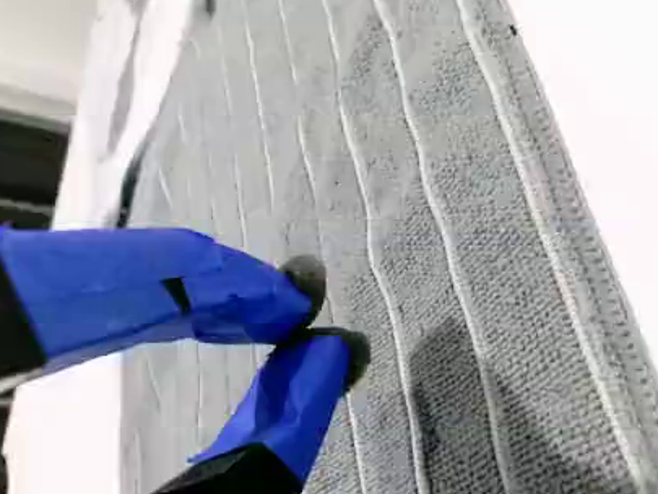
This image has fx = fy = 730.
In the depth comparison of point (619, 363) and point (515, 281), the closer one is point (619, 363).
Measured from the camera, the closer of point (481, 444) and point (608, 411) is point (608, 411).
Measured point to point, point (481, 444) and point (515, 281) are 3 cm apart.
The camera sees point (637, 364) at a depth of 10 cm.
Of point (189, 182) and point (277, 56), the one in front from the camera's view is point (277, 56).
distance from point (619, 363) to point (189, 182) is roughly 25 cm
